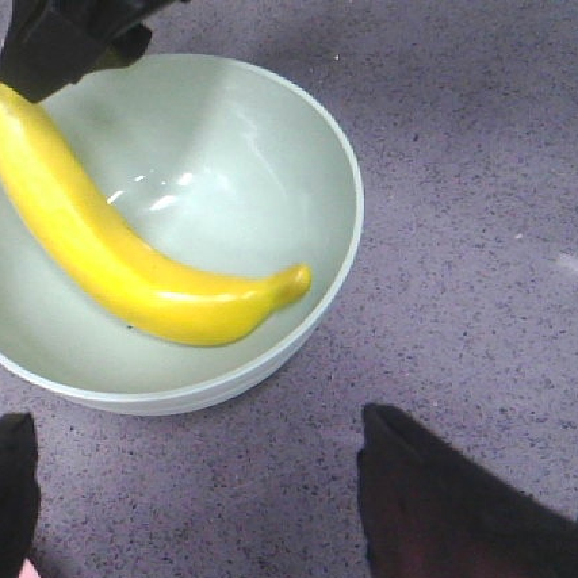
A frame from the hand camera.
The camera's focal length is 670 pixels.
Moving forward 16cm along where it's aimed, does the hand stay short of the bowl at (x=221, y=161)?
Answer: Yes.
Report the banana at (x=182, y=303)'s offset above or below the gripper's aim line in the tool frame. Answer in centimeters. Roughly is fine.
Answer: It's 4cm down in the gripper's frame.
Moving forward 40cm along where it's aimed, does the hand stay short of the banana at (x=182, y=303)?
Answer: No.
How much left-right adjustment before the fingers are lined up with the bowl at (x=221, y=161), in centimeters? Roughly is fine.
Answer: Should be 2cm right.
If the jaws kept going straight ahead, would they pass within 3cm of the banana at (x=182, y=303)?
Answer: No.
